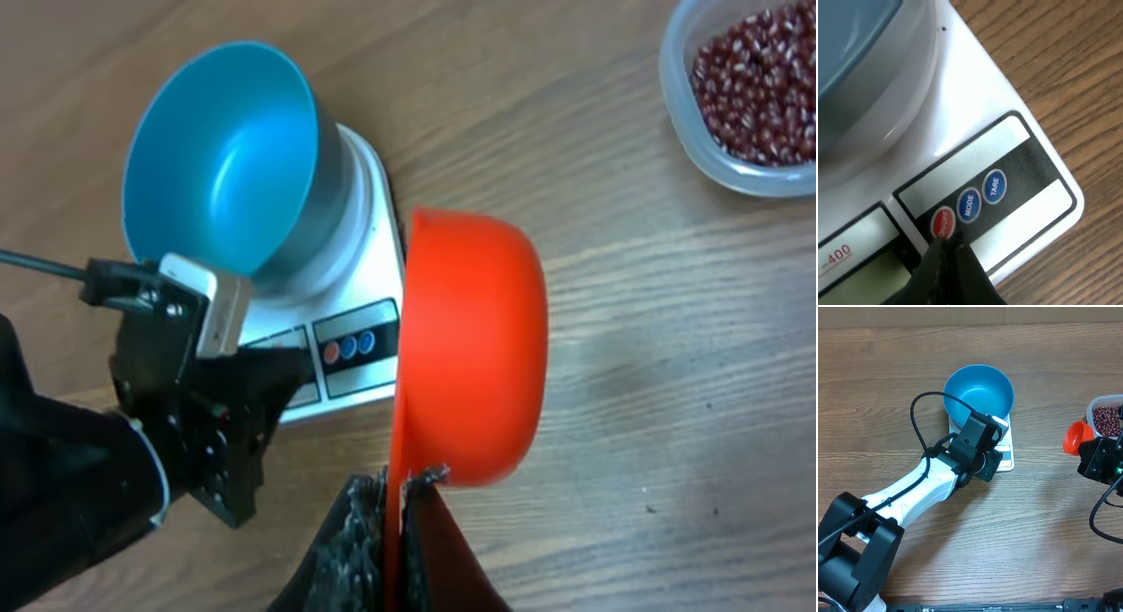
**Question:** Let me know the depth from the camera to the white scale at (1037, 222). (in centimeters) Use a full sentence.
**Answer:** Measured from the camera, the white scale at (1037, 222) is 12.9 cm away.

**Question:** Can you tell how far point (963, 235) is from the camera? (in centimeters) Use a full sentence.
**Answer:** The range from the camera to point (963, 235) is 12.3 cm.

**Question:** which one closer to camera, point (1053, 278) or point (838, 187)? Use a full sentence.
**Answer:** In this photo, of point (1053, 278) and point (838, 187), the one closer to the camera is point (838, 187).

